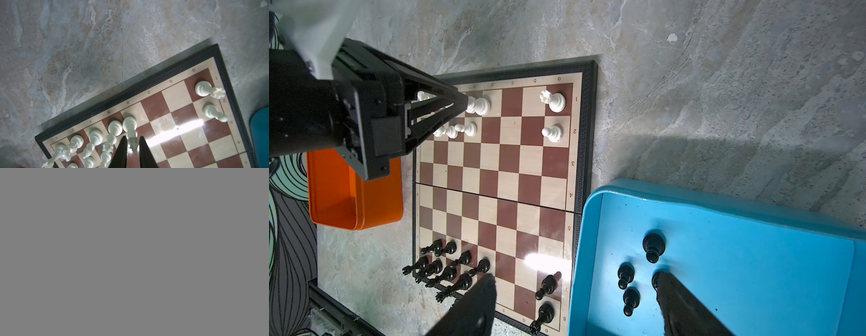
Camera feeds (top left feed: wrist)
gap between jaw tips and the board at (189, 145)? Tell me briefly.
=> The fingertips are 0.096m from the board at (189, 145).
